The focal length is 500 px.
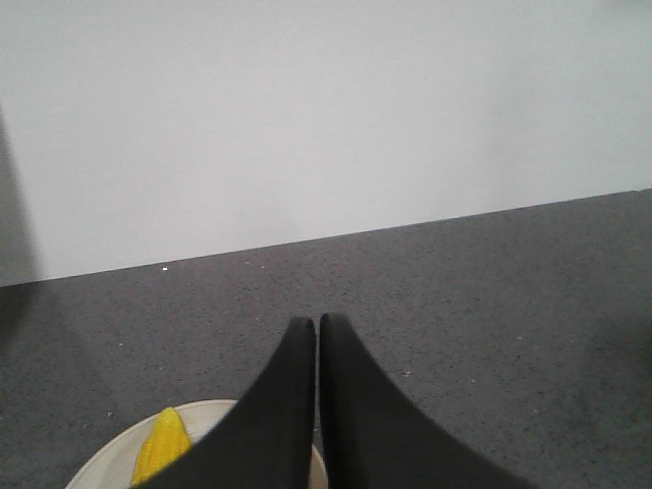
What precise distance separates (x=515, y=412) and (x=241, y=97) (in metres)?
0.434

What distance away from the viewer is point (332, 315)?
0.365 ft

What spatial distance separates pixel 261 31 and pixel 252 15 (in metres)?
0.018

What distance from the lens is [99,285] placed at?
644 mm

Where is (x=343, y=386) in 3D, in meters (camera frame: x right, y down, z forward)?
(0.005, 0.027, 0.084)

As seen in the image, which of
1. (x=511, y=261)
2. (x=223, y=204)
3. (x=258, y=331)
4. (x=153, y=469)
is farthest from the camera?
(x=223, y=204)

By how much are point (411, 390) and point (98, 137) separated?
0.447m

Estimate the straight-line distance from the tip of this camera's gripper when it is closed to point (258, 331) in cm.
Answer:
43.2

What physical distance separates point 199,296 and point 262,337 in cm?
11.6

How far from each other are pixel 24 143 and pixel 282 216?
31.8 centimetres

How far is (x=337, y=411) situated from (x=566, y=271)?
57.9cm

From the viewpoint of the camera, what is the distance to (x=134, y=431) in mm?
408

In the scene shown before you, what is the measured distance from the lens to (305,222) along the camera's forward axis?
0.686 meters

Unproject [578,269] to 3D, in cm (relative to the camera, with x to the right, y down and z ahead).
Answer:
(30.5, 5.2, 58.4)

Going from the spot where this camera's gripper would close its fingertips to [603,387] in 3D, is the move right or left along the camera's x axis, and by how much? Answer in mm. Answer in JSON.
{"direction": "right", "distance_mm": 248}

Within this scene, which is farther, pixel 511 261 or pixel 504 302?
pixel 511 261

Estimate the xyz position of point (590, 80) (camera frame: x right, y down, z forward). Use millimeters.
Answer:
(353, -184, 645)

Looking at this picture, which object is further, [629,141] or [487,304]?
[629,141]

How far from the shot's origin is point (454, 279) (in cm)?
58.7

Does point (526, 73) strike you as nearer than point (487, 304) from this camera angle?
No

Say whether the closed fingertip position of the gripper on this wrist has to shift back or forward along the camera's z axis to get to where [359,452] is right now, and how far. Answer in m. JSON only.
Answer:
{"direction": "back", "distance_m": 0.056}

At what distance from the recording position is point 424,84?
617 mm

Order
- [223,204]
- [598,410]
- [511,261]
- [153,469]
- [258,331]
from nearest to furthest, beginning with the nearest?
1. [153,469]
2. [598,410]
3. [258,331]
4. [511,261]
5. [223,204]

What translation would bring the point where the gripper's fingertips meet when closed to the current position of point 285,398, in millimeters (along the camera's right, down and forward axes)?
(-5, -2, -41)

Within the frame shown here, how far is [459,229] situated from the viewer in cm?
68.3

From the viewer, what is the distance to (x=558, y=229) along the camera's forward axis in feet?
2.169

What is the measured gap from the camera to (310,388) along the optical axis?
0.085m
